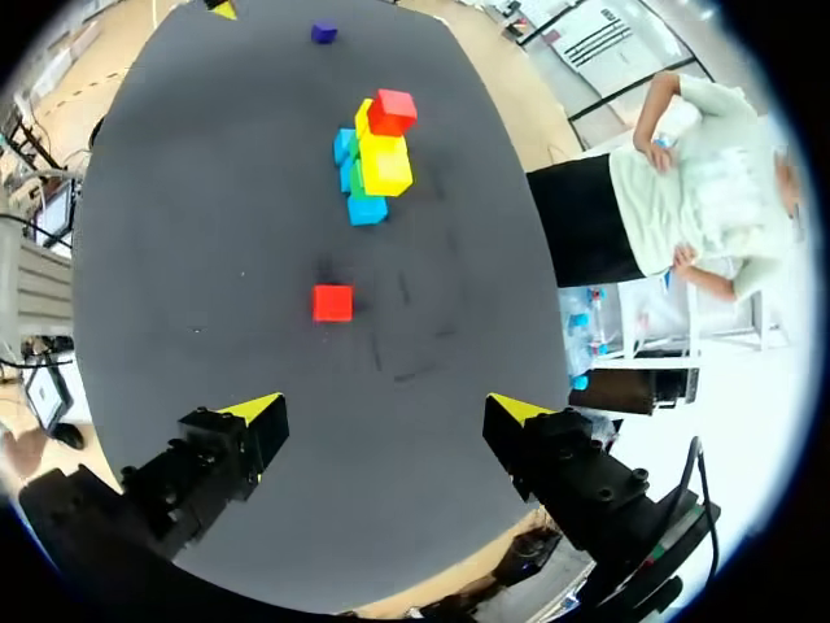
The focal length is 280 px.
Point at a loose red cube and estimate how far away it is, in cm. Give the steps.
Pixel: (332, 303)
Opposite edges: (313, 303), (353, 303)
Size in pixels = 353 - 313 = 40 px
True size ≈ 3.5 cm
Depth = focal length × true size / size in pixels = 280 × 3.5 / 40 = 24.5 cm
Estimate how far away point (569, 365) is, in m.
1.032
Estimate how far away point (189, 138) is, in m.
0.201
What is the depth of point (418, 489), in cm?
27.4
